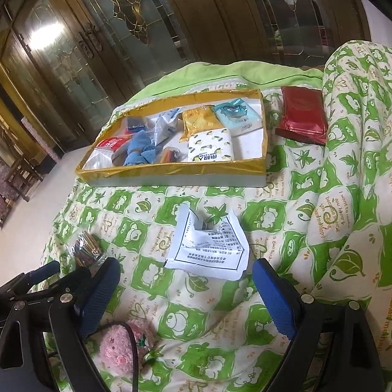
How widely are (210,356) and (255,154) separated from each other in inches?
8.62

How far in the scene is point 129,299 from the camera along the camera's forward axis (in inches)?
6.21

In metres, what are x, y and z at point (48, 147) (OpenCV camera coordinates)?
(-2.014, -0.717, 1.906)

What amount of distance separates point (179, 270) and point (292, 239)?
0.108m

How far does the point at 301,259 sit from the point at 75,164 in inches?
84.26

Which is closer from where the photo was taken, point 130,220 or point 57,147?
point 130,220

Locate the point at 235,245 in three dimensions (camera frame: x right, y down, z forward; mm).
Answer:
(34, 42, 153)

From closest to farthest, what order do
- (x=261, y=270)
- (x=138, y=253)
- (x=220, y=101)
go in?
(x=261, y=270) < (x=138, y=253) < (x=220, y=101)

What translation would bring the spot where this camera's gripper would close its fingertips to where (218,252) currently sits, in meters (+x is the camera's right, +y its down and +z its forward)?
(0.026, 0.005, 0.033)

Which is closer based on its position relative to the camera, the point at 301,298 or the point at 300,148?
the point at 301,298

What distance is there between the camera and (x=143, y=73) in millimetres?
1013

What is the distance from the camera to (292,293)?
69 mm

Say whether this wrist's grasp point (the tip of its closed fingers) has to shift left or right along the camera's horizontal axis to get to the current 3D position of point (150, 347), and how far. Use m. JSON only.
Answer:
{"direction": "left", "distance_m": 0.032}

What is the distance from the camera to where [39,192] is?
175.5 cm

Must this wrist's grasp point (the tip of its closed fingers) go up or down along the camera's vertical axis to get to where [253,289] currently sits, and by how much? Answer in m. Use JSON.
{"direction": "down", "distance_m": 0.031}

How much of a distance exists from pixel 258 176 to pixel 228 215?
50 mm

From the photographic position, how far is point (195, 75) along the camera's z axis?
0.379 m

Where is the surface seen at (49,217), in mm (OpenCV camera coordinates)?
(-1286, 174, 1262)

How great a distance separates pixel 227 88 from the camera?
30.4 centimetres

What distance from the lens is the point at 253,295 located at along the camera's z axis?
12.6 centimetres

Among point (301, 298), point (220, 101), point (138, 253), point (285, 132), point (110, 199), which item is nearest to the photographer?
point (301, 298)

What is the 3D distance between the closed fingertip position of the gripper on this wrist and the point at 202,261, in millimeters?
40

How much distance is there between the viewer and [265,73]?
1.050ft

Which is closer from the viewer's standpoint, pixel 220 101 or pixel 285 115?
pixel 285 115

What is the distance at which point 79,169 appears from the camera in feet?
0.865

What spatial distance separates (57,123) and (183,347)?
2536 millimetres

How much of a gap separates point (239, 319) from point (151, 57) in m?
1.281
